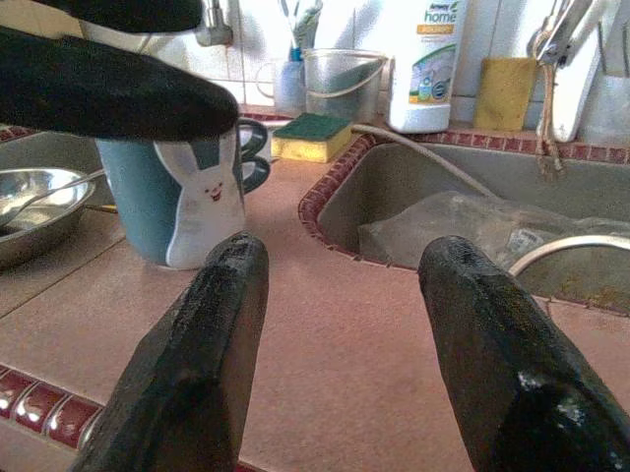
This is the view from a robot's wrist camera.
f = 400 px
Q: The spoon at (34, 202) further away than the green sponge at (315, 133)?
A: Nope.
Q: Is it more than 20 inches from the camera to the white bunny at (189, 206)?
A: Nope.
Q: Report the depth value at the spot at (313, 75). (in inches) A rough figure will do.
A: 21
Q: What's the spatial distance between the green sponge at (315, 133) and the white bunny at (189, 206)? (in inches) A rough figure will do.
A: 10
Q: In this image, is the spot at (208, 297) over 1.4 inches away from the camera?
A: Yep.
